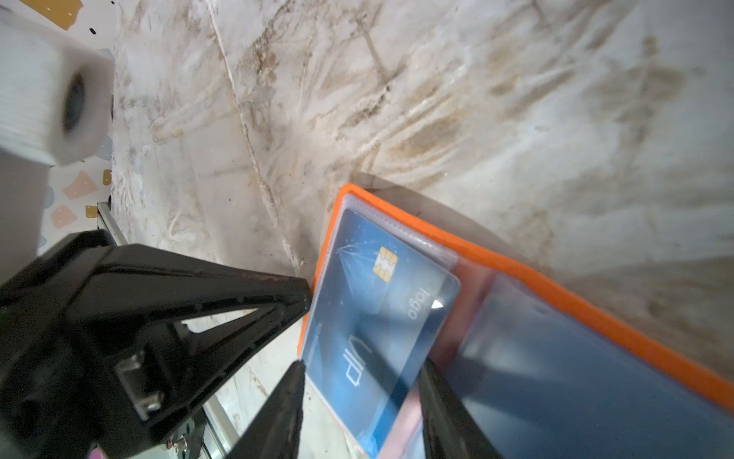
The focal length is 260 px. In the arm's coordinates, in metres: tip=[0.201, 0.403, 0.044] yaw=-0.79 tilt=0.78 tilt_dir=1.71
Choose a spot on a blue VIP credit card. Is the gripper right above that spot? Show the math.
Blue VIP credit card: at (385, 293)
Where the gripper would land: (373, 363)
Gap right in the picture ≈ 0.006 m
Gap up in the picture ≈ 0.028 m
Picture right, in the arm's axes = (cos(yaw), sin(yaw)) = (cos(-0.79), sin(-0.79)) = (0.704, -0.710)
Picture up, in the arm's axes = (-sin(yaw), cos(yaw)) = (0.710, 0.704)
Move = gap right × picture right + gap up × picture up = 0.006 × (0.704, -0.710) + 0.028 × (0.710, 0.704) = (0.024, 0.015) m
Goal = tip + move = (0.201, 0.403) + (0.024, 0.015) = (0.225, 0.418) m
Length of the move = √(0.024² + 0.015²) = 0.028 m
Lined up (within 0.02 m)? 0.028 ≥ 0.02, so no
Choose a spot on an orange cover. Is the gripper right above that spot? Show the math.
Orange cover: at (630, 338)
Where the gripper would land: (373, 363)
Gap right in the picture ≈ 0.073 m
Gap up in the picture ≈ 0.025 m
Picture right, in the arm's axes = (cos(yaw), sin(yaw)) = (cos(-0.79), sin(-0.79)) = (0.704, -0.710)
Picture up, in the arm's axes = (-sin(yaw), cos(yaw)) = (0.710, 0.704)
Move = gap right × picture right + gap up × picture up = 0.073 × (0.704, -0.710) + 0.025 × (0.710, 0.704) = (0.069, -0.034) m
Goal = tip + move = (0.201, 0.403) + (0.069, -0.034) = (0.270, 0.369) m
Length of the move = √(0.069² + (-0.034)²) = 0.077 m
Lined up (within 0.02 m)? 0.077 ≥ 0.02, so no
